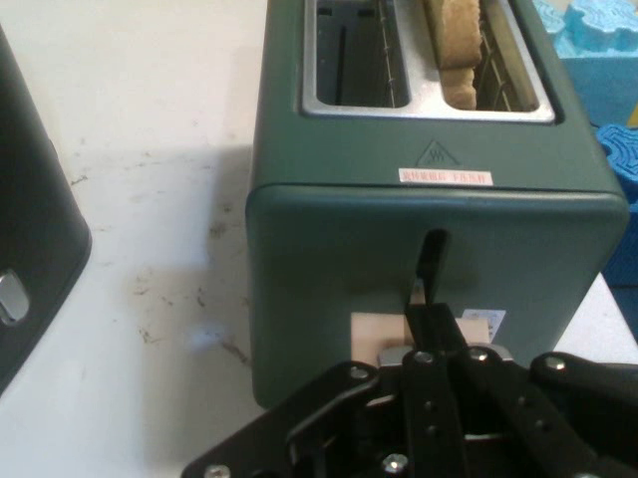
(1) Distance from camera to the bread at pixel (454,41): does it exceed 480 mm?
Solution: no
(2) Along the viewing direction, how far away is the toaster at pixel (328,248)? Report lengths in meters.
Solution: 0.207 m
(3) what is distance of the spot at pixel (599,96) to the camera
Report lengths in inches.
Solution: 42.2 in
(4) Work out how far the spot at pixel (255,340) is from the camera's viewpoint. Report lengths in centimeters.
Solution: 25.9 cm
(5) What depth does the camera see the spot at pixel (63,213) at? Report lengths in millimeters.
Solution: 331 mm
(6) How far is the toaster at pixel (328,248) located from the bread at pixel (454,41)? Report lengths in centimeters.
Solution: 9.3 cm
